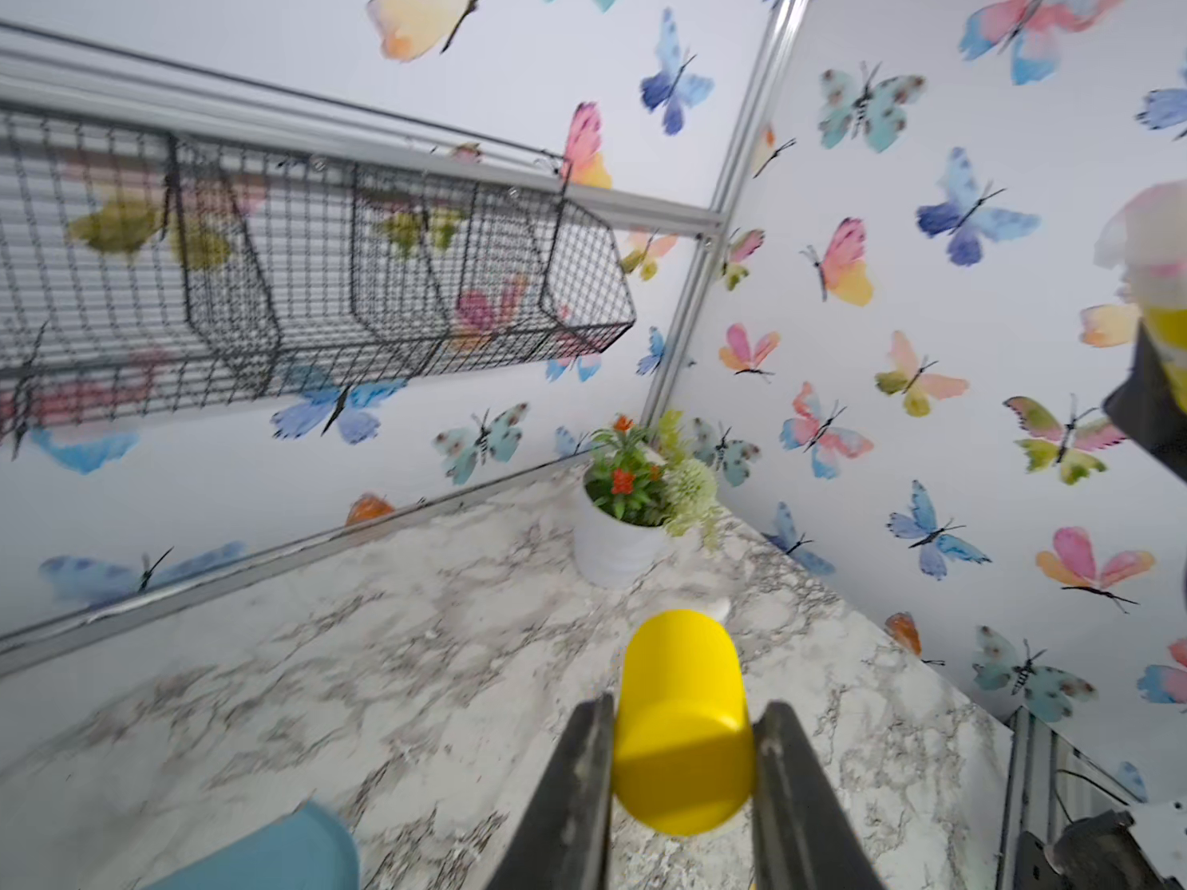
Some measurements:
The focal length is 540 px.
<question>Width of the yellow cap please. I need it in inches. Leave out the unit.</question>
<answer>0.8</answer>
